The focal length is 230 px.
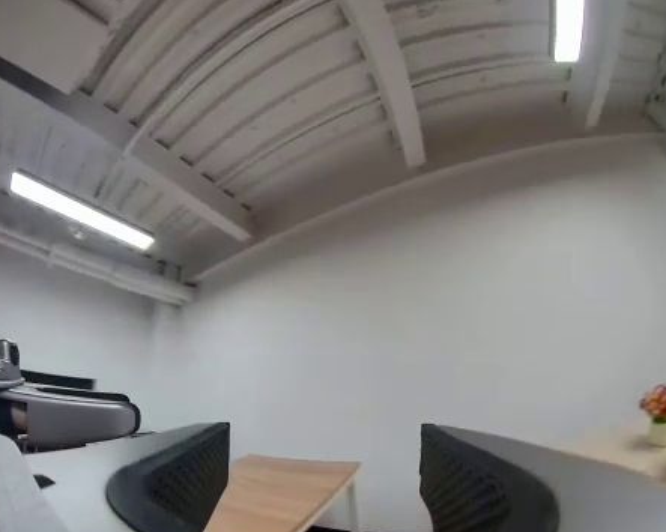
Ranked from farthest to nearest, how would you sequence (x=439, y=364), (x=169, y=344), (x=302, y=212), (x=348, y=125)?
1. (x=169, y=344)
2. (x=302, y=212)
3. (x=348, y=125)
4. (x=439, y=364)

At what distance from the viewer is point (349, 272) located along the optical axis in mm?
1715

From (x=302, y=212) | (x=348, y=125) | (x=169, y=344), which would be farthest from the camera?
(x=169, y=344)

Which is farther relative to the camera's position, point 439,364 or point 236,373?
point 236,373

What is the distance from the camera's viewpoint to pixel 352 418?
4.207ft

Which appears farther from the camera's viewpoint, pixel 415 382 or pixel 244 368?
pixel 244 368

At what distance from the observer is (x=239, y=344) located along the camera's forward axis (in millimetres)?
1892

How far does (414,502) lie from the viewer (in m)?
0.899

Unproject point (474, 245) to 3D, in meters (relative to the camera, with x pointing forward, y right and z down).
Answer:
(1.414, 0.944, -0.163)

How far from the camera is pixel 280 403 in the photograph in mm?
1518

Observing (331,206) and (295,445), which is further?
(331,206)

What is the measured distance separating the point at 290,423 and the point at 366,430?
58.9 cm

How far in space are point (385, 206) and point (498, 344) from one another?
4.180 ft

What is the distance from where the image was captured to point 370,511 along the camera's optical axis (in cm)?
95.3

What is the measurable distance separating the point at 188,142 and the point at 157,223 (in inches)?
41.96

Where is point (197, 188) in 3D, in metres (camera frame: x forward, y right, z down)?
(1.685, -1.083, -0.666)

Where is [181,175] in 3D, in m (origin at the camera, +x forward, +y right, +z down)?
(1.557, -1.158, -0.751)

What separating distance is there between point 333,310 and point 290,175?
124.7cm

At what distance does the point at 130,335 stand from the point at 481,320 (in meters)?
3.627

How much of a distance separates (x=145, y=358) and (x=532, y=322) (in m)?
3.903

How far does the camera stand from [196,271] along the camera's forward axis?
2507 millimetres

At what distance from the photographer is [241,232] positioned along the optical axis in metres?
2.104

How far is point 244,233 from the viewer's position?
2.132 meters
